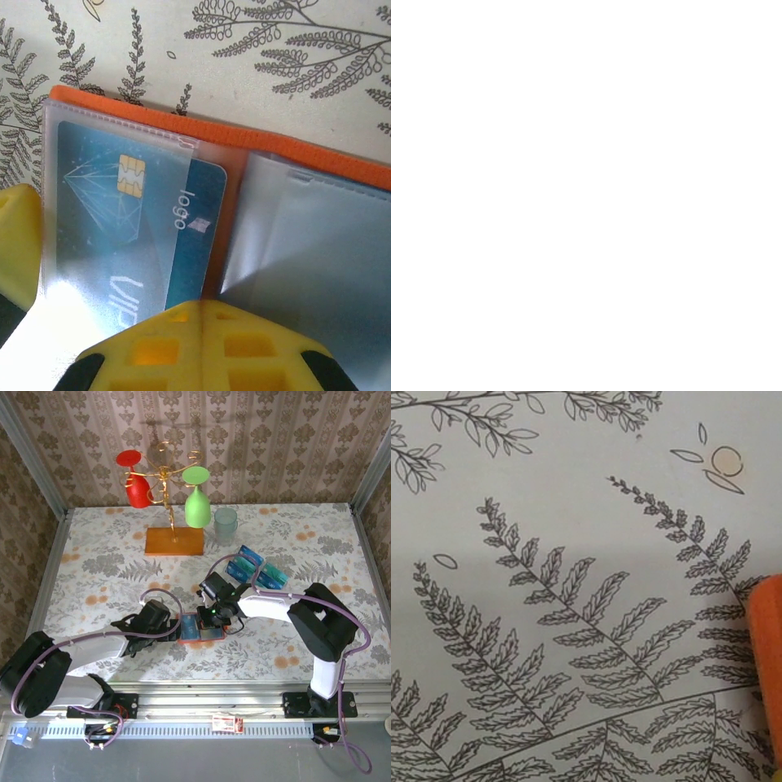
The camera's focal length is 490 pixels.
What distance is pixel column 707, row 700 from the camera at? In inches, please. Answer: About 4.2 in
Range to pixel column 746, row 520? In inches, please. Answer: About 4.6 in
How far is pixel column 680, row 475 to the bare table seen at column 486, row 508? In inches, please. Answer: About 1.8 in
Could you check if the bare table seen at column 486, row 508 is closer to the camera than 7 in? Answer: Yes
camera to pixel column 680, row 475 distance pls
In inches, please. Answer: About 4.5 in
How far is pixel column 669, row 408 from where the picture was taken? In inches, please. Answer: About 4.6 in
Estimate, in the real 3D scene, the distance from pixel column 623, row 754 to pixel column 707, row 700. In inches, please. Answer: About 0.9 in
